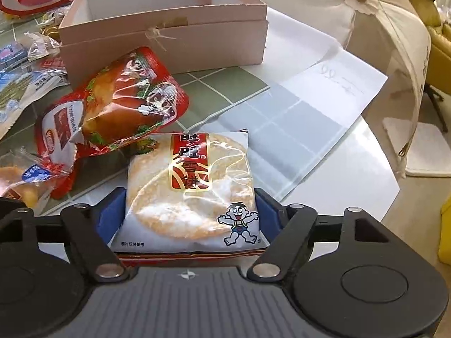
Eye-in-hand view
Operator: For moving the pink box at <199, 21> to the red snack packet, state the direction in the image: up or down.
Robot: Down.
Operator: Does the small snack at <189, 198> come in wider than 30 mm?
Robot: Yes.
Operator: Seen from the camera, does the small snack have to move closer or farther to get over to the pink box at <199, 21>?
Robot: Farther.
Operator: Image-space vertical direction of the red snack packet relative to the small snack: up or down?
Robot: Up.
